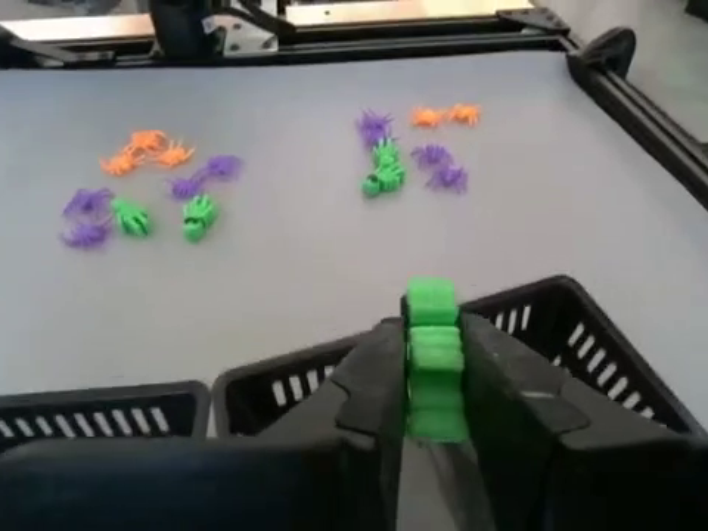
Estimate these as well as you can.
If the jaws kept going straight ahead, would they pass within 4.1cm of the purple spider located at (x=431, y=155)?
Yes.
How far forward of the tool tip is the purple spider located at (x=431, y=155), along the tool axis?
10.7in in the pointing direction.
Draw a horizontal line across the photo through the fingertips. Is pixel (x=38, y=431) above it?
No.
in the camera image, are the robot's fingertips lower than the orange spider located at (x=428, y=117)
Yes.
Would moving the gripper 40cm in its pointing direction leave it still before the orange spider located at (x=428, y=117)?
No.
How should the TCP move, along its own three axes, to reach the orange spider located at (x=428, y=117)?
Go 1.0in to the right, 1.2in up and 12.6in forward.
